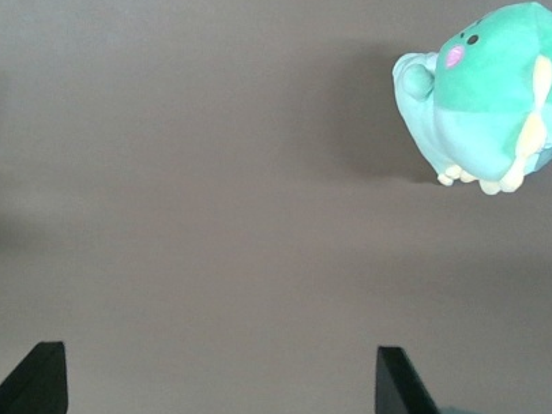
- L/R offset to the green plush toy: Right 169 mm
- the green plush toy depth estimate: 354 mm
